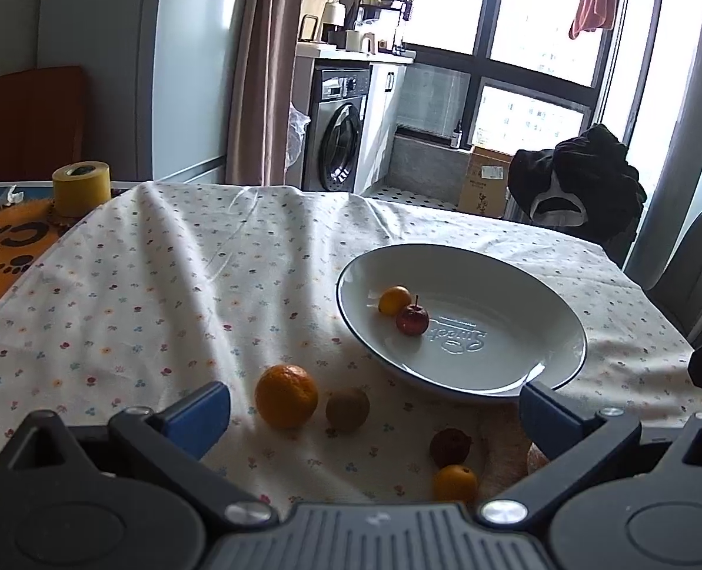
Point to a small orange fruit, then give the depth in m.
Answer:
(395,299), 0.358 m

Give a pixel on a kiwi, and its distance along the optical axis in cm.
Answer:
[348,407], 25.7 cm

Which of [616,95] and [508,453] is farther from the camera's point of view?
[616,95]

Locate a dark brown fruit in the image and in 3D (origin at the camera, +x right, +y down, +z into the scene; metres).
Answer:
[449, 446], at (0.057, 0.095, 0.241)

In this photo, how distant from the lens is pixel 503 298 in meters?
0.391

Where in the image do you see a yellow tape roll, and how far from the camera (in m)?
[82, 189], 0.455 m

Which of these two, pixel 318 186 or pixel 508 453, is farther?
pixel 318 186

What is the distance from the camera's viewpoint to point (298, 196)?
1.834 feet

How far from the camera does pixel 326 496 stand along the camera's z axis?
21.5 centimetres

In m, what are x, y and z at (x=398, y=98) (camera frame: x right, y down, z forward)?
(0.295, -1.208, 2.646)

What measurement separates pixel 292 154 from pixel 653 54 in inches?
65.91

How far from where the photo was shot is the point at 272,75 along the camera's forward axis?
121.6 centimetres

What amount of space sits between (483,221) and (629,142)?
160.8cm

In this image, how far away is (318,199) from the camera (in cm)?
55.6

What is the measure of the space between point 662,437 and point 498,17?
2955 millimetres

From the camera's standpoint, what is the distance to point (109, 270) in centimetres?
37.1

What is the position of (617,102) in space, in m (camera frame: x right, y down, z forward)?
(1.472, -1.024, 1.951)

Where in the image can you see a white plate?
(523, 377)

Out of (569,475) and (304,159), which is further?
(304,159)

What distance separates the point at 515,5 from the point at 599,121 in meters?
0.918

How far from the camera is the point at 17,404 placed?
22.3cm

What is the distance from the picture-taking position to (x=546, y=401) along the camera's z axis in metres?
0.108
